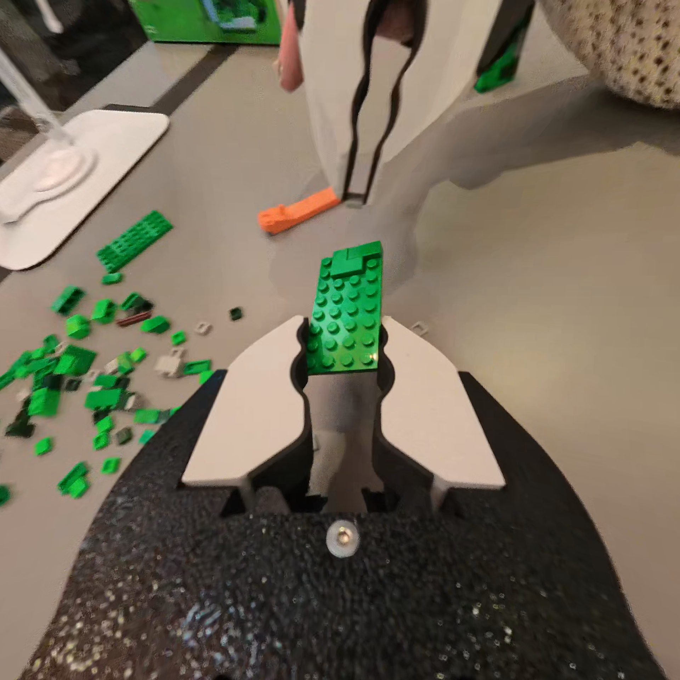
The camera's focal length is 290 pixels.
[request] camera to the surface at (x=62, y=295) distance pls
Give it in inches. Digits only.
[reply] 9
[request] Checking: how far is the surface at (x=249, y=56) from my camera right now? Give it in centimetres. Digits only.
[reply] 36
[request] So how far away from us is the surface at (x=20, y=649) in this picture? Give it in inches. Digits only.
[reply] 5
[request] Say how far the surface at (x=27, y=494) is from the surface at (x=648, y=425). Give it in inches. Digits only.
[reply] 13
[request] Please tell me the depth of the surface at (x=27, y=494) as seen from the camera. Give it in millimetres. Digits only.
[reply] 169
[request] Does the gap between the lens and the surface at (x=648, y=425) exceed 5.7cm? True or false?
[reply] true
